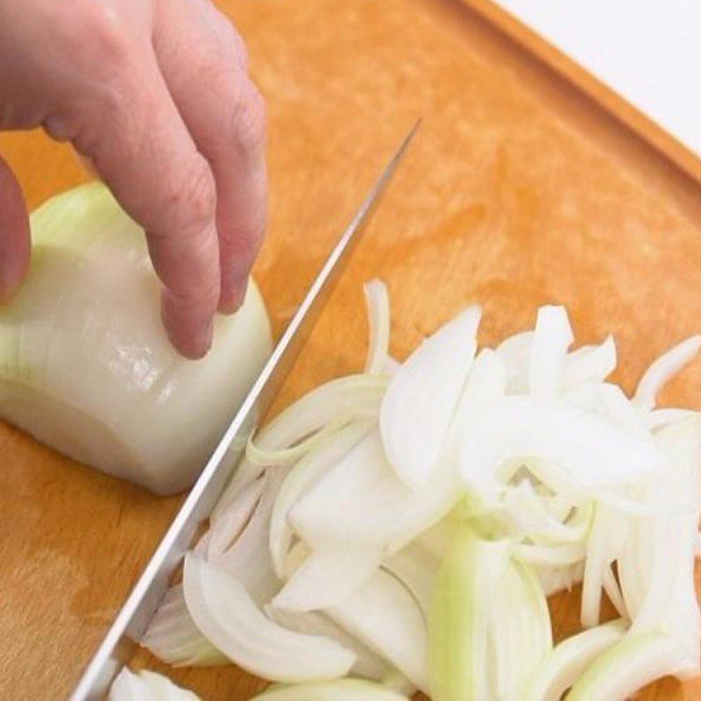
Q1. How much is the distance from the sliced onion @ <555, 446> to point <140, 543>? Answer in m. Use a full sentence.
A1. Point <140, 543> lies at a distance from the sliced onion @ <555, 446> of about 0.124 meters.

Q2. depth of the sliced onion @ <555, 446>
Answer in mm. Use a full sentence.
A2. From the lens, the sliced onion @ <555, 446> is about 557 millimeters away.

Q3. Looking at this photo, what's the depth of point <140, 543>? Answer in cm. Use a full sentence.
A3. Measured from the camera, point <140, 543> is 57.1 centimeters away.

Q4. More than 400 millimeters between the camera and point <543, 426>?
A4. yep

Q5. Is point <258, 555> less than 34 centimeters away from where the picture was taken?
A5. nope

